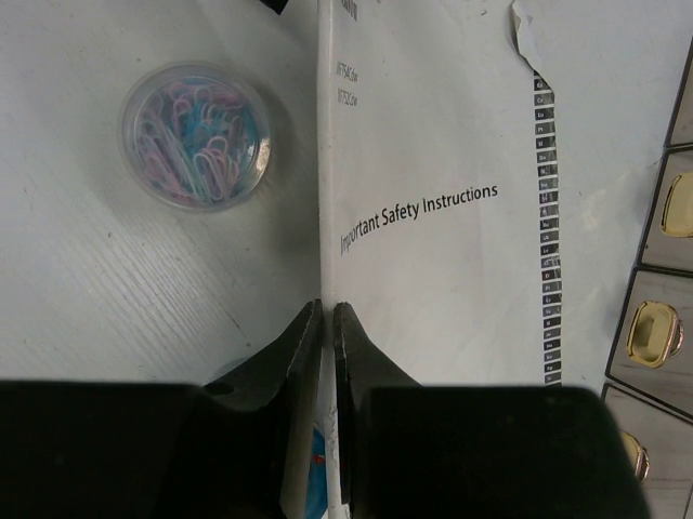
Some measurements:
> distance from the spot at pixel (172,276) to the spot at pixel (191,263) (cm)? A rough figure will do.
1
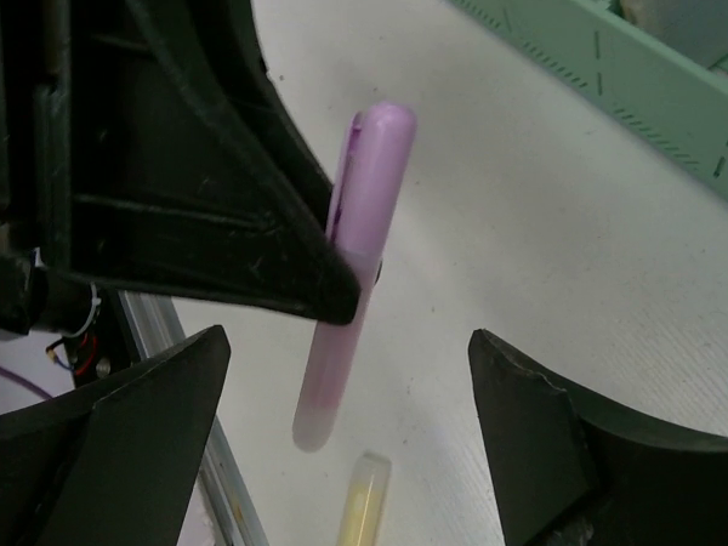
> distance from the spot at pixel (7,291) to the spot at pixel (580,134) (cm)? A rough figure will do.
45
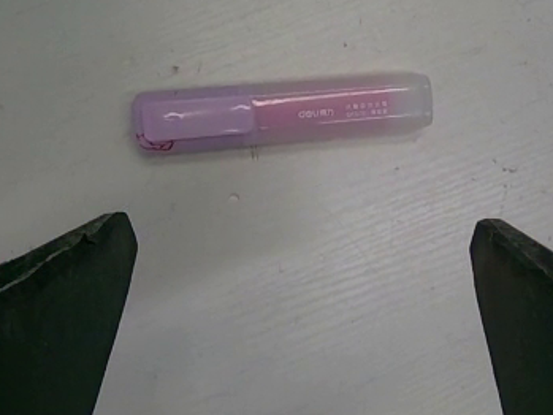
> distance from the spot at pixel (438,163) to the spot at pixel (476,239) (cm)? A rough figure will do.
12
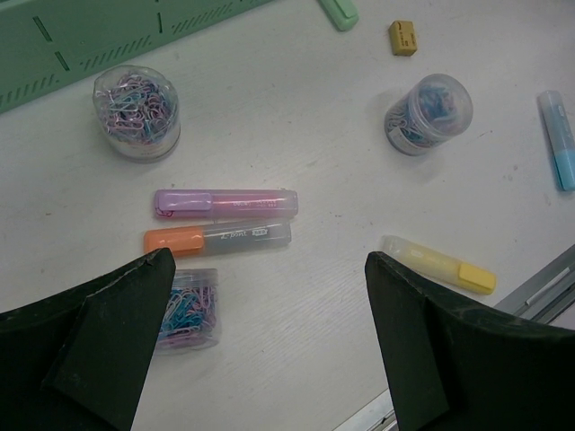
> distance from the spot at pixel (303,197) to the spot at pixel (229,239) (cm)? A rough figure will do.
8
